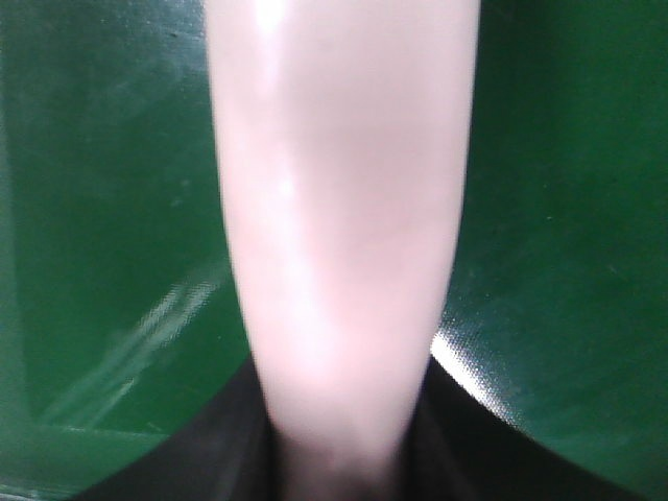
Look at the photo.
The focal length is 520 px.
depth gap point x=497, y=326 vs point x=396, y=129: 0.10 m
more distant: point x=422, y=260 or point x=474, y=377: Point x=474, y=377
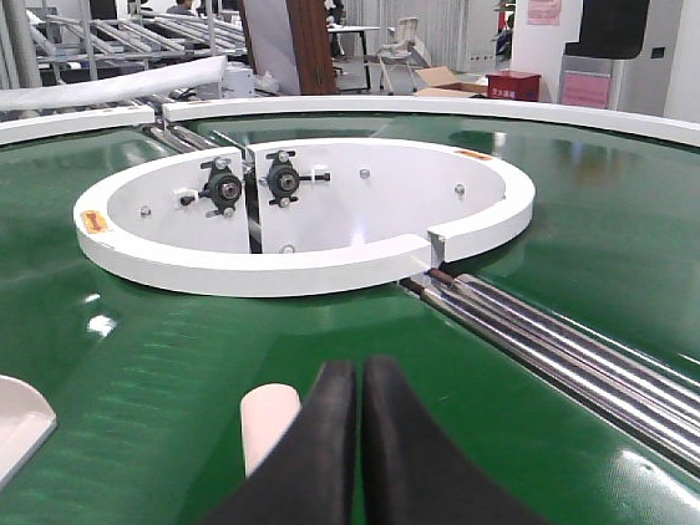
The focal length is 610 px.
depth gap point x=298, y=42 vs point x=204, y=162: 0.95 m
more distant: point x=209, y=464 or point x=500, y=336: Point x=500, y=336
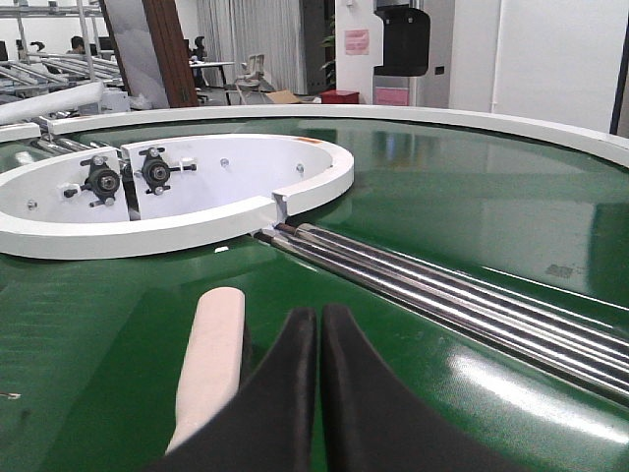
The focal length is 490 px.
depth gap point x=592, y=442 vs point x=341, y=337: 0.21 m
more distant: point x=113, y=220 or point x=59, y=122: Point x=59, y=122
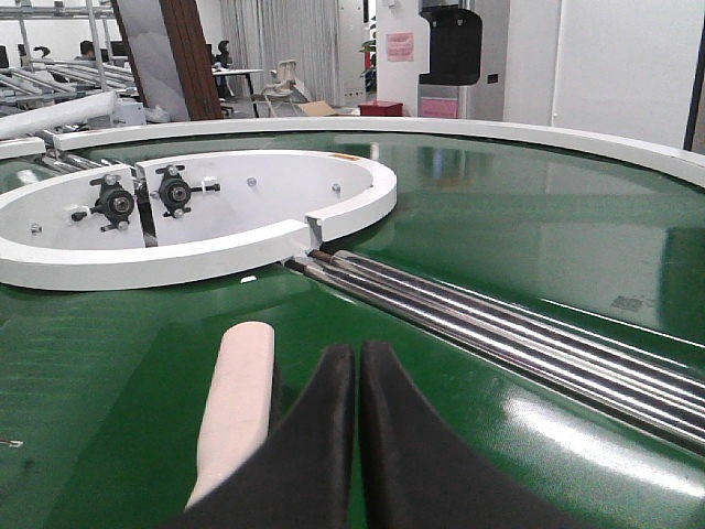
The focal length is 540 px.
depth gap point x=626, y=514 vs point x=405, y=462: 0.23 m
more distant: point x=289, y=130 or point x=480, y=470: Point x=289, y=130
